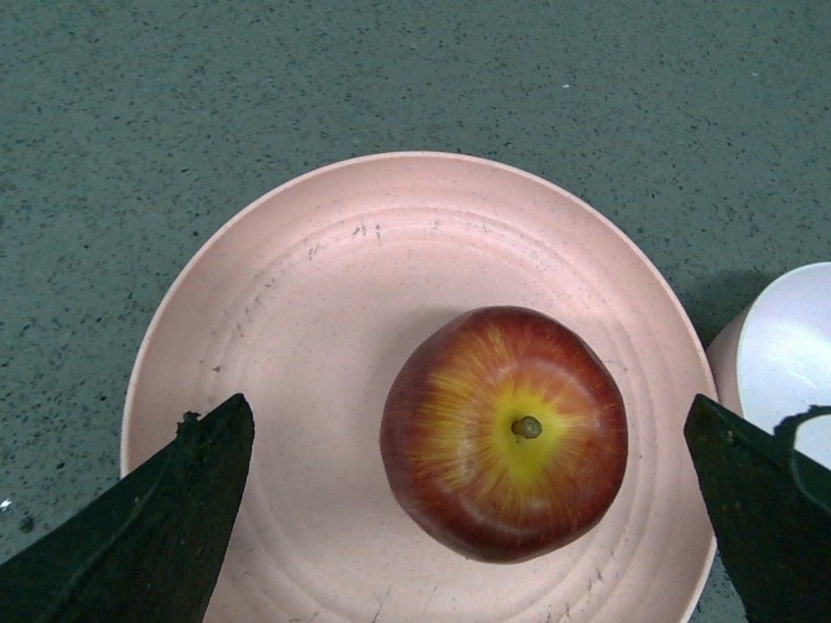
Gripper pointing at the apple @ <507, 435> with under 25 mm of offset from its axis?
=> no
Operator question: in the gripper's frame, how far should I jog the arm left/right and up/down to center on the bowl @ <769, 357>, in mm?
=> 159 to the right, then 71 down
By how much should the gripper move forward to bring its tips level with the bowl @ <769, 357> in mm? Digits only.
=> 124
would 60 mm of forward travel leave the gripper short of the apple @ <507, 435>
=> no
